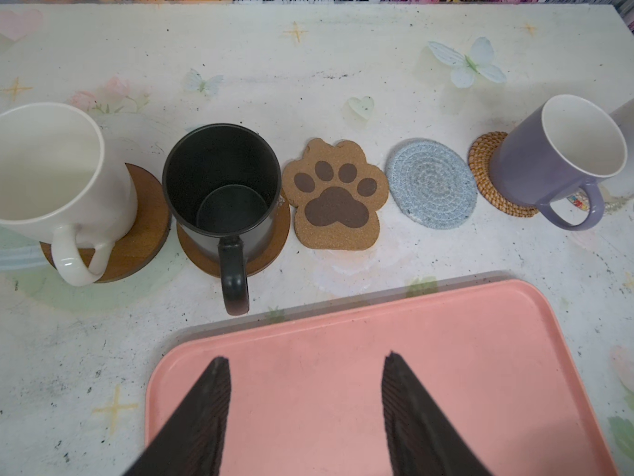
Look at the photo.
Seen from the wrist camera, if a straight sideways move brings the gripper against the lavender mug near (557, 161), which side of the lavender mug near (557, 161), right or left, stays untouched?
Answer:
Right
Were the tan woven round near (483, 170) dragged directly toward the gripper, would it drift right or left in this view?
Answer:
Left
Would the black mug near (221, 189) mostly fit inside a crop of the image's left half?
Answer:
Yes
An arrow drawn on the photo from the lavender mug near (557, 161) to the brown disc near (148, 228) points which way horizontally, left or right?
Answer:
Left
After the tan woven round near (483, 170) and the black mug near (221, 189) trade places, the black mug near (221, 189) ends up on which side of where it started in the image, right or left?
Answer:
Right
